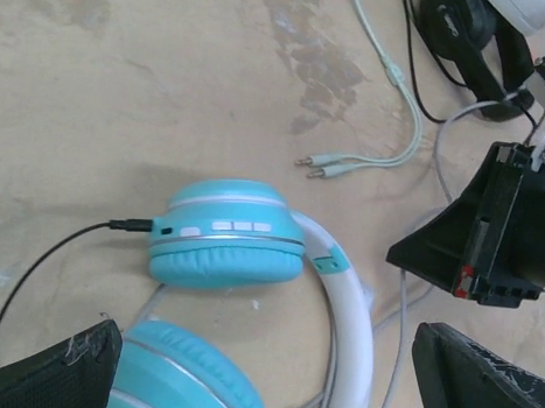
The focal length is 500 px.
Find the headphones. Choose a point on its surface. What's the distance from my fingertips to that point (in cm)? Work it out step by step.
Where the fingertips would meet: pixel (277, 333), depth ≈ 14.8 cm
Headphones: pixel (459, 21), depth ≈ 49.2 cm
Forward = object depth − fingertip depth = 49.2 − 14.8 = 34.4 cm
Right of the fingertips ≈ 16.1 cm
Down from the fingertips ≈ -24.9 cm
Straight-line distance = √(forward² + right² + down²) = √(34.4² + 16.1² + (-24.9)²) = 45.4 cm
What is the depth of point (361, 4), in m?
0.479
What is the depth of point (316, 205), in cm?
39.4
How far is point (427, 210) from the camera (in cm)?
48.1
